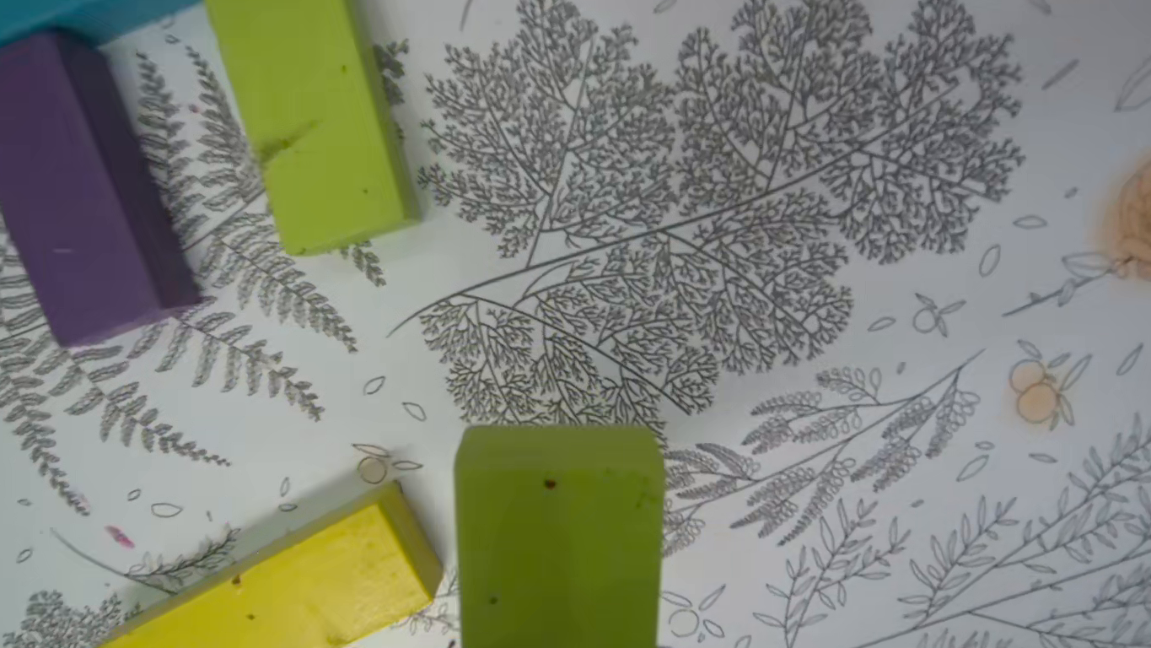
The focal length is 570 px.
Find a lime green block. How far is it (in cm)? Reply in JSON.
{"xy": [310, 94], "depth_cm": 12.5}
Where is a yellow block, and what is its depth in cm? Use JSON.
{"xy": [267, 612], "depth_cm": 14.5}
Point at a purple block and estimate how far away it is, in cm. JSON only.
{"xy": [72, 200], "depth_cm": 13.0}
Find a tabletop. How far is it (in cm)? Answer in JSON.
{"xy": [871, 549], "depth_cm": 15.4}
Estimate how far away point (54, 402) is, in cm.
15.2
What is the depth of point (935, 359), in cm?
14.6
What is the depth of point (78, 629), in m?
0.163
